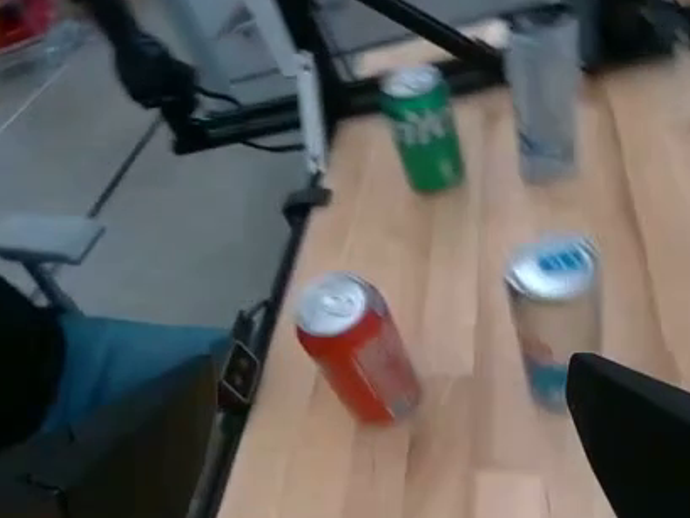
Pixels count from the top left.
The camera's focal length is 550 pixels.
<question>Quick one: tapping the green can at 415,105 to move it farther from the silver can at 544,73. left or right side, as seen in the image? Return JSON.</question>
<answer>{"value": "right"}</answer>
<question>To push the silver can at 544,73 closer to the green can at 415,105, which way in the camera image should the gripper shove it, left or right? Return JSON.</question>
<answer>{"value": "left"}</answer>
